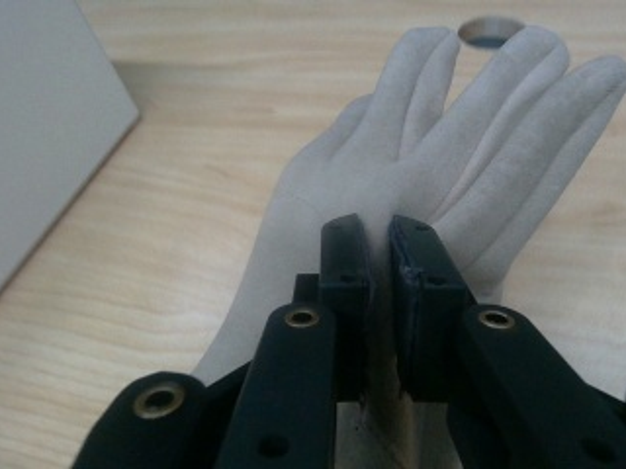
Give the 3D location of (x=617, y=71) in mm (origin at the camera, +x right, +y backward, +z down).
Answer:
(92, -123, -49)

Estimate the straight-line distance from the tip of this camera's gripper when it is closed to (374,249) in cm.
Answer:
0.4

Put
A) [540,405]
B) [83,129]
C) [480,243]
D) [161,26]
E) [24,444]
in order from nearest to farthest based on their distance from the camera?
[540,405], [480,243], [24,444], [83,129], [161,26]

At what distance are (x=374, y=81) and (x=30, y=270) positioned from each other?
0.793 ft

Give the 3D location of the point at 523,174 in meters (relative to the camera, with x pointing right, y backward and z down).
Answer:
(0.063, -0.123, -0.018)

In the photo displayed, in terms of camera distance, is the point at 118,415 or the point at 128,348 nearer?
the point at 118,415

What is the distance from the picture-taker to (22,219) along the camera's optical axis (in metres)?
0.235

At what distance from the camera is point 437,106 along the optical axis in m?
0.152

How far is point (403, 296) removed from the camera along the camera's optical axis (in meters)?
0.082

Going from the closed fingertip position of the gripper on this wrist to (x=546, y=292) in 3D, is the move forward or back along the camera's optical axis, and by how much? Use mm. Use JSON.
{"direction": "forward", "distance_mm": 68}

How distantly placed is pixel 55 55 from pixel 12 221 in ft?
0.309

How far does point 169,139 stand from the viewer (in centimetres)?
29.0

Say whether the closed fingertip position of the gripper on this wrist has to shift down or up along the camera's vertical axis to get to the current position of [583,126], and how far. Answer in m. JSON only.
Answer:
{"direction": "up", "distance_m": 0.040}

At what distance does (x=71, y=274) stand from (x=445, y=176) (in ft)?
0.657

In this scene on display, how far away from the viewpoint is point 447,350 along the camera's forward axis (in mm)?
76

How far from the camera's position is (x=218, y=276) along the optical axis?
21.5 centimetres

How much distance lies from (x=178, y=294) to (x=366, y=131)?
0.404 ft

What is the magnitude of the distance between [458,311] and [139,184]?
9.34 inches

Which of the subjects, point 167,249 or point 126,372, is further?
point 167,249

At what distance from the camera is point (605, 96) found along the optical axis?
124 mm

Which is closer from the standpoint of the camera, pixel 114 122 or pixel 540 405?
pixel 540 405

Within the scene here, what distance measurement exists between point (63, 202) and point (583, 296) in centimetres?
28.0

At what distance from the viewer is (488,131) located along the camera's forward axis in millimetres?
132

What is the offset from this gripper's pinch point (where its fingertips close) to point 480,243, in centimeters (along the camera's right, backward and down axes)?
(3.9, -2.0, -0.4)

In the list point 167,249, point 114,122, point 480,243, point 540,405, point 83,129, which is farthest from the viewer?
point 114,122

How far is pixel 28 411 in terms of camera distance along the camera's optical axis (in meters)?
0.187

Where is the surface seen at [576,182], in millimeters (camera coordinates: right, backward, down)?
(137, -213, -27)
